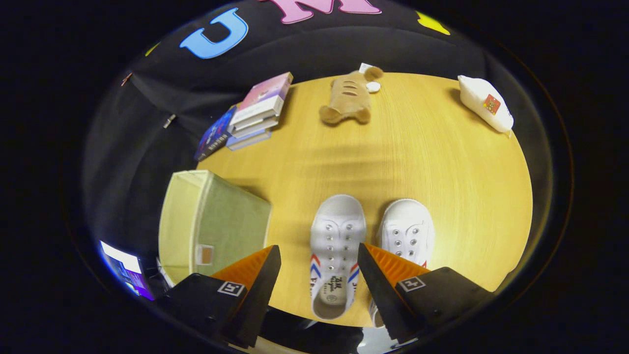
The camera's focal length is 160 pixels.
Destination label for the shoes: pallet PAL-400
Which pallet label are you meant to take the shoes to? PAL-400
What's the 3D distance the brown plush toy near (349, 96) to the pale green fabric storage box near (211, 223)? 0.396 m
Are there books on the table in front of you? Yes, there's a stack of books.
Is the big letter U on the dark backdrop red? No, the U is blue.
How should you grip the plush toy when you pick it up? Gently, around its soft body.
